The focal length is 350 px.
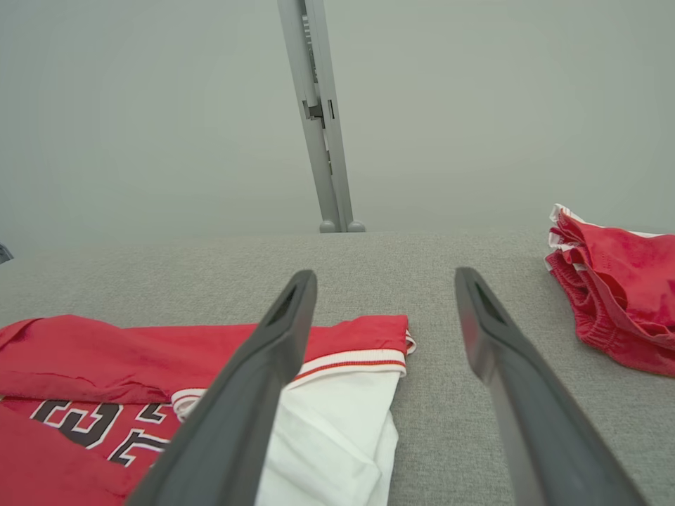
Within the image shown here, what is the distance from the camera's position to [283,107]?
713 millimetres

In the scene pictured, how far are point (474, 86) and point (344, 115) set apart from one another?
0.817 ft

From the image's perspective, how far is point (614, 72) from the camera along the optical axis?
0.536 meters

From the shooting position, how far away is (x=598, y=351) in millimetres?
245

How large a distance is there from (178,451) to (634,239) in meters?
0.361

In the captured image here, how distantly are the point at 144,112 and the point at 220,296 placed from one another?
0.608 metres

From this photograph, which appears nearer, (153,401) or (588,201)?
(153,401)

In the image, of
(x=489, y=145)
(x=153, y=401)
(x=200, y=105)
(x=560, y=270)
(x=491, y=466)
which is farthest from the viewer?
(x=200, y=105)

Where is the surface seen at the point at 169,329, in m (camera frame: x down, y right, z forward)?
(0.071, -0.153, 0.331)

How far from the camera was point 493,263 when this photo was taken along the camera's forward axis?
0.365 meters

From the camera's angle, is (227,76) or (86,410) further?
(227,76)

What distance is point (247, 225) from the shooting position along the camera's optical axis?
886mm

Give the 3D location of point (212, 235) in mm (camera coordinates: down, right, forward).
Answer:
(-45, -318, 922)

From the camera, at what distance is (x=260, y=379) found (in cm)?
7.3

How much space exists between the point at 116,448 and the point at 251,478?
247 millimetres

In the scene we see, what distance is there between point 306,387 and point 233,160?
663 millimetres

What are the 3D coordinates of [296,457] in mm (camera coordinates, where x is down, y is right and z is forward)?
(117, -23, 199)

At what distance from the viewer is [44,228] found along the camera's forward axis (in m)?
1.027

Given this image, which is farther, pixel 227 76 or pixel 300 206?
pixel 300 206

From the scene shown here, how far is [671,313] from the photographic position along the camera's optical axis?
21.3cm

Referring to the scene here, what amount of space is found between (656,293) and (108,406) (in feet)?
1.349

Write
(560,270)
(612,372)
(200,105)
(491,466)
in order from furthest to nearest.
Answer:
(200,105), (560,270), (612,372), (491,466)

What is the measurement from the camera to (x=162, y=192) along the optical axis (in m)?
0.883
